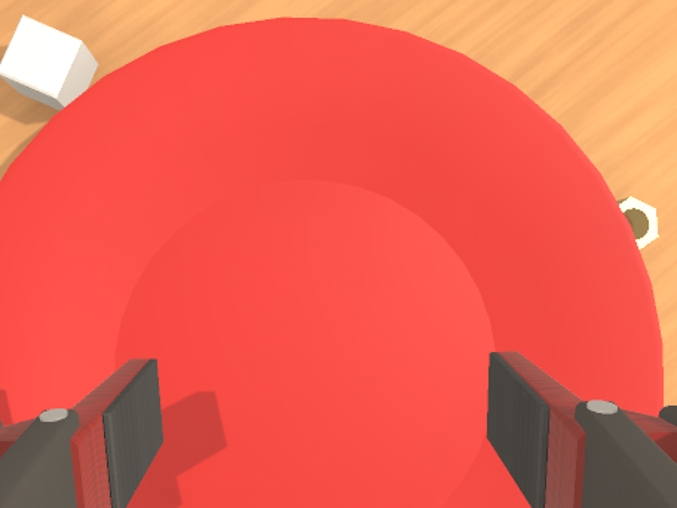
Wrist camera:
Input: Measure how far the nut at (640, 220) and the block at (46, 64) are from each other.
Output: approx. 0.237 metres
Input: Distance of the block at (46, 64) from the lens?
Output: approx. 0.208 metres
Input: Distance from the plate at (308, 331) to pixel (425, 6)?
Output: approx. 0.142 metres
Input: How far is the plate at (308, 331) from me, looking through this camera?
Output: approx. 0.231 metres
